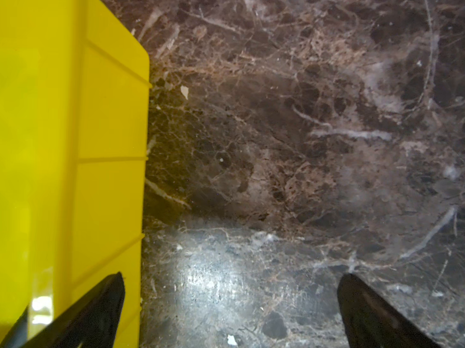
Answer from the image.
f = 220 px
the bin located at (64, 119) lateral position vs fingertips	2.1 in to the left
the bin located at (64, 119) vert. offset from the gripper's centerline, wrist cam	2.7 in up
